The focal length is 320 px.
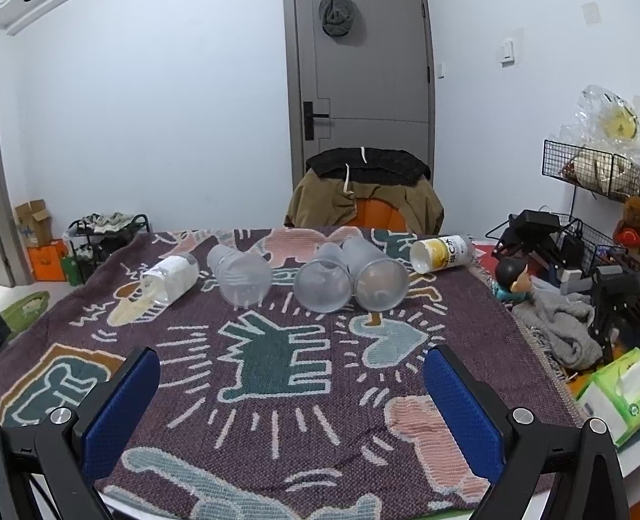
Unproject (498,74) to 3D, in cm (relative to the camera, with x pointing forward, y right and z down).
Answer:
(95.6, 73.4, -73.0)

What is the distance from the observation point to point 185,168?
1.834m

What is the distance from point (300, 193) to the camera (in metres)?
1.236

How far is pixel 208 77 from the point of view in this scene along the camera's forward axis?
1596mm

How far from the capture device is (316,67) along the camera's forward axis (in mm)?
1593

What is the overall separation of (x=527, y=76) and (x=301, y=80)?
125.6cm

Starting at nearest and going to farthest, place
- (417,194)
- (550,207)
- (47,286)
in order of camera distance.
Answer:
(550,207), (417,194), (47,286)

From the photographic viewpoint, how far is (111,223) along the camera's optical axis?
1.735 meters

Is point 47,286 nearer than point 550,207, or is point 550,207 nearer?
point 550,207

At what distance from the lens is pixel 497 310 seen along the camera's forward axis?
44.0 centimetres

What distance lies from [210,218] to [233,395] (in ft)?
5.991

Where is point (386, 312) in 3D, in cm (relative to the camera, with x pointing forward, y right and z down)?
(47.6, 10.3, 8.1)

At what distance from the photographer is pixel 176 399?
0.309 m

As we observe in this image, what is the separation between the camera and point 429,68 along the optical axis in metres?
1.591

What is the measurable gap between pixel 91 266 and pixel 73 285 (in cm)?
32.0

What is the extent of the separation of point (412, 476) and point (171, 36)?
2240 millimetres

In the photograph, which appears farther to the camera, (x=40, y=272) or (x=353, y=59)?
(x=40, y=272)

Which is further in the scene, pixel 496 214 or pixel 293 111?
pixel 293 111

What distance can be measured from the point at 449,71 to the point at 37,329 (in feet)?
6.330

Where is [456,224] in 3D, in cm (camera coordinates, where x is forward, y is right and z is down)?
(159.1, 73.9, -19.0)

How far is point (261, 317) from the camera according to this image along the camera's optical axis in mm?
466

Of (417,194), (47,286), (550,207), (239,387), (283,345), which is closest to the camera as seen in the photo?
(239,387)

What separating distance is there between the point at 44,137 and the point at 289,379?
2676 millimetres
